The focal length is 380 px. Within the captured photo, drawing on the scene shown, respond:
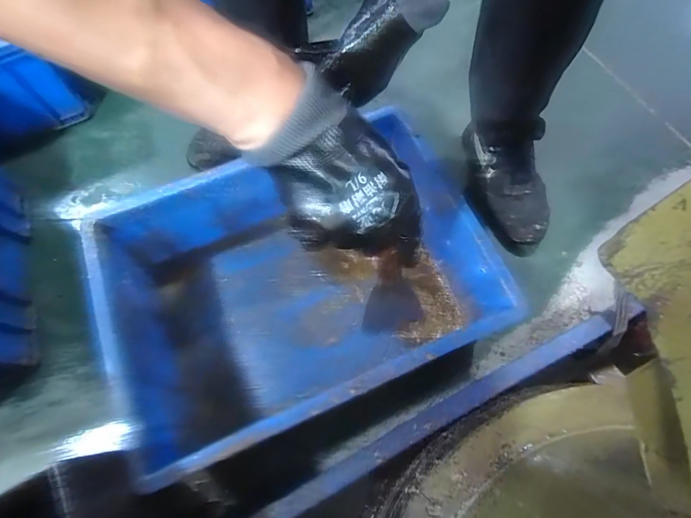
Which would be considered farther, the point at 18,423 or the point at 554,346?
the point at 18,423

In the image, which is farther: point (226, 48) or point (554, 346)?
point (554, 346)

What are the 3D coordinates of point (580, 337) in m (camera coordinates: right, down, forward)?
(0.309, 0.103, 0.497)

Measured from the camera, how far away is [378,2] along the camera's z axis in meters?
0.339

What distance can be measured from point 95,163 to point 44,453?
50.9cm

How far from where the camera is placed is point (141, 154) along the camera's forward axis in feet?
2.449

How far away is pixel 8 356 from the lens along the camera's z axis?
54.6 centimetres

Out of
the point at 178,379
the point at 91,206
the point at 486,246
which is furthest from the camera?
the point at 91,206

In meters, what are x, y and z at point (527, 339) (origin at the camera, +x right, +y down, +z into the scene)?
(0.289, 0.127, 0.598)

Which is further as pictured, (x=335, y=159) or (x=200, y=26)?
(x=335, y=159)

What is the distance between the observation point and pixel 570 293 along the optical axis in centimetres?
63.2

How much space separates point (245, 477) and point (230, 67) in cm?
55.1

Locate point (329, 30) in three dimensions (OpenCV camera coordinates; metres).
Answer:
(-0.038, -0.527, 0.870)

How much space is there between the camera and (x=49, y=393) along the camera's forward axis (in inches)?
22.33

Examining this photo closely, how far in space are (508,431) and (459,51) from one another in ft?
2.216

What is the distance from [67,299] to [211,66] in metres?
0.616

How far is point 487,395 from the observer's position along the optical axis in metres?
0.484

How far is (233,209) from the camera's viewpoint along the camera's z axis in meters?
0.599

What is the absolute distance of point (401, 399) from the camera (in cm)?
58.7

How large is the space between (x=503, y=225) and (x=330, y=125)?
497mm

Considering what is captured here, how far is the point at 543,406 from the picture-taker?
16.12 inches

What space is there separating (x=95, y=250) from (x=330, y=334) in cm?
34.5

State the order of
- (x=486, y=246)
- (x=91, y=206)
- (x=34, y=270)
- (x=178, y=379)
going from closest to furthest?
(x=486, y=246)
(x=178, y=379)
(x=34, y=270)
(x=91, y=206)
